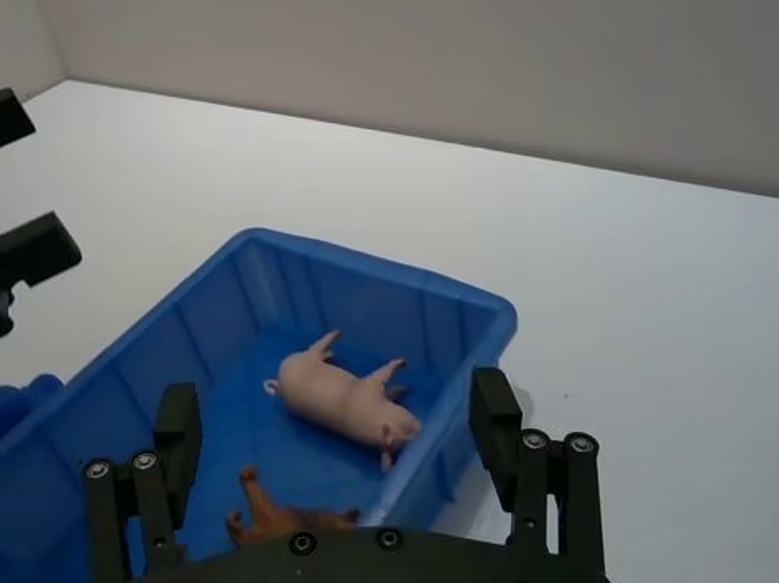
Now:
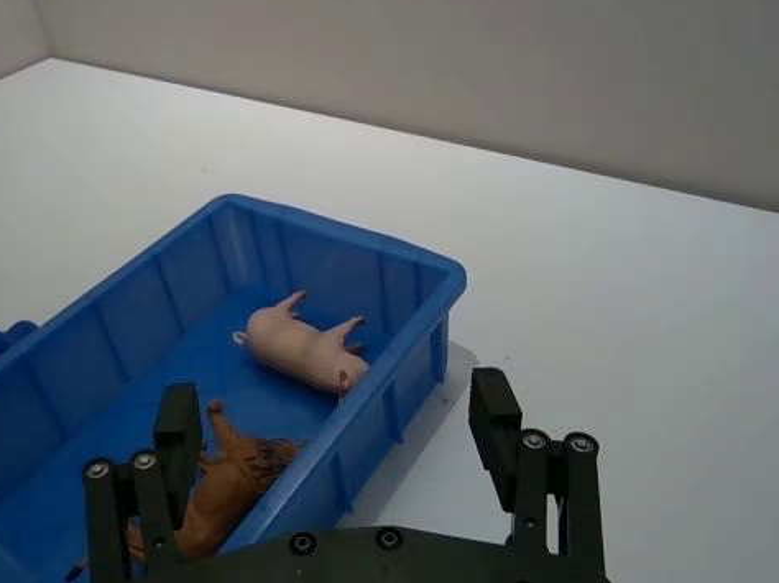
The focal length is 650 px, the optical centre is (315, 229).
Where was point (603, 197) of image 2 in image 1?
[659, 205]
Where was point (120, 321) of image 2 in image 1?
[143, 377]
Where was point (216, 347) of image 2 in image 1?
[246, 398]
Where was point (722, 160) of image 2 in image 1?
out of view
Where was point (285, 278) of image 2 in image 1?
[318, 320]
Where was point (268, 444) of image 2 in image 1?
[310, 516]
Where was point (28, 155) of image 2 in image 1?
[47, 187]
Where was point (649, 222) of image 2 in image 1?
[713, 231]
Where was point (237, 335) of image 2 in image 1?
[269, 384]
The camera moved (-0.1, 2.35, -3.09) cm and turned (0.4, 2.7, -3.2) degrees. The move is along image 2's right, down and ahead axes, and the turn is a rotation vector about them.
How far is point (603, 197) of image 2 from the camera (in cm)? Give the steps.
Same point in image 1: (659, 205)
Lens distortion: small
With the camera's turn undone = (659, 205) rotated by (-0.4, -2.7, 3.2) degrees = (621, 228)
Shift in y = 228 - 197 = 31 px
Pixels from centre = 228 - 229 = -1 px
Depth = (focal length · move down - pixels from centre · move ahead) / shift = (650 · 2.35 - (-1) · (-3.09)) / 31 = (1527.5 - 3.09) / 31 = 1524.41 / 31 = 49.2 cm
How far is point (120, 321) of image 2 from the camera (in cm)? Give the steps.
Same point in image 1: (143, 377)
Lens distortion: small
With the camera's turn undone = (143, 377) rotated by (-0.4, -2.7, 3.2) degrees = (101, 373)
Shift in y = 373 - 321 = 52 px
Pixels from centre = 373 - 229 = 144 px
Depth = (focal length · move down - pixels from centre · move ahead) / shift = (650 · 2.35 - 144 · (-3.09)) / 52 = (1527.5 - (-444.96)) / 52 = 1972.46 / 52 = 37.9 cm
